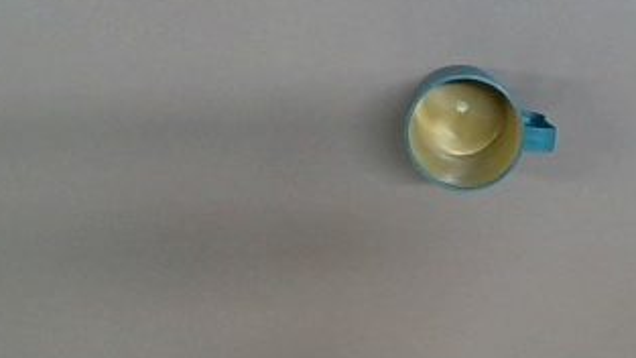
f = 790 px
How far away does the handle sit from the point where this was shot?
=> Approx. 583 mm
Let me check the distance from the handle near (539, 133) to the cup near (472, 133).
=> Approx. 65 mm
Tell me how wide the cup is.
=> Approx. 98 mm
